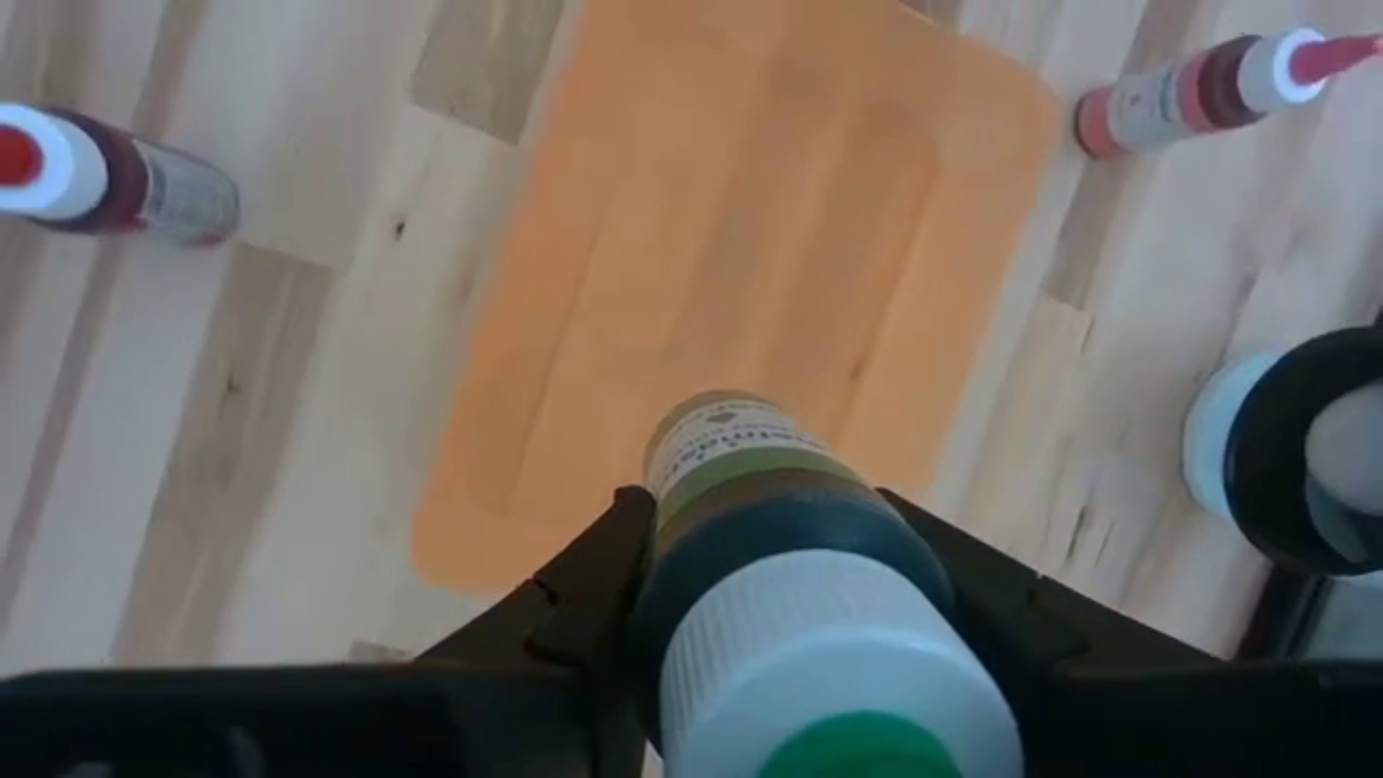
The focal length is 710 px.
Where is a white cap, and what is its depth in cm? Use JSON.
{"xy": [55, 195], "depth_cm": 18.4}
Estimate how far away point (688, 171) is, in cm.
31.3
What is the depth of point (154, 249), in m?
0.270
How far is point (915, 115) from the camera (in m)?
0.334
